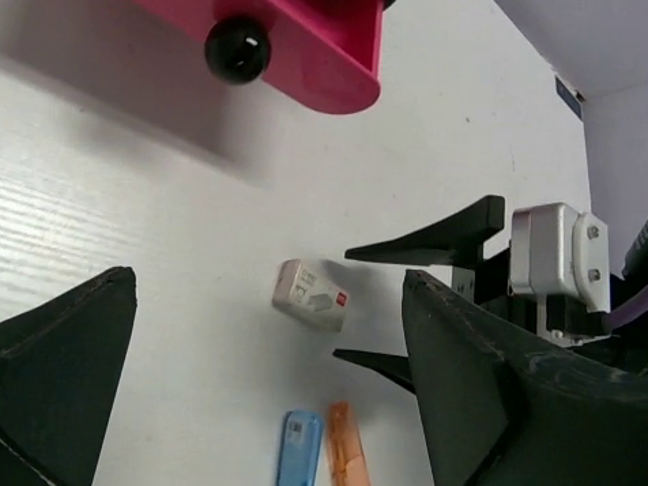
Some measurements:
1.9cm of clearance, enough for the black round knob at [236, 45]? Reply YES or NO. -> NO
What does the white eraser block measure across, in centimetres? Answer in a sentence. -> It's about 3.2cm across.
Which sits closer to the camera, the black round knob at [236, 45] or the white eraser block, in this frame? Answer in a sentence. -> The black round knob is nearer.
